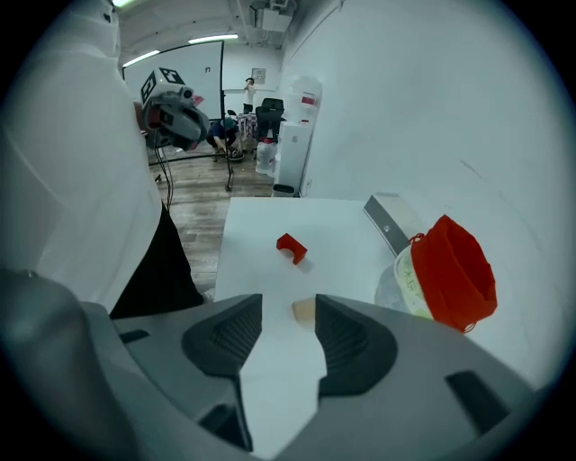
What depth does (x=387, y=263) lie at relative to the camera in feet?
1.011

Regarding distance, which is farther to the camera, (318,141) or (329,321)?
(318,141)

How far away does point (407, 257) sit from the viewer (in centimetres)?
19.7

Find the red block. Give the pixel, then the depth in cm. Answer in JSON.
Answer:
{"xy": [291, 247], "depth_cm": 29.3}

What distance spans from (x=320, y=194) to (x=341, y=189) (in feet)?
0.998

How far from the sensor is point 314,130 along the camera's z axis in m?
1.142

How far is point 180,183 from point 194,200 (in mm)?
596

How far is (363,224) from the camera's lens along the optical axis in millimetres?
398

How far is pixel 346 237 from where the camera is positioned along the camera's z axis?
35.3 centimetres

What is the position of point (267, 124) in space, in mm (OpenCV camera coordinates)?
(-320, -1666, 1869)

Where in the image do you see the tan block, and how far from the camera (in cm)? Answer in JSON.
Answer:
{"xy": [304, 310], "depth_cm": 19.7}

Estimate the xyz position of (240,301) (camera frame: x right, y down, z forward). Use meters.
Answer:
(-0.032, 0.051, 0.085)

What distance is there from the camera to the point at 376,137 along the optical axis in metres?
0.491

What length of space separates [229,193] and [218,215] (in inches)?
16.01

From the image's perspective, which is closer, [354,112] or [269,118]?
[354,112]

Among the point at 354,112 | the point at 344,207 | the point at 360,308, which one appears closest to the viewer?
the point at 360,308

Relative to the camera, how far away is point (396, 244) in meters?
0.319

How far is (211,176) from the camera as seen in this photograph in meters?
1.835

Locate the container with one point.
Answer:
[440, 275]

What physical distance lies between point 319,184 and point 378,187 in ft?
2.080
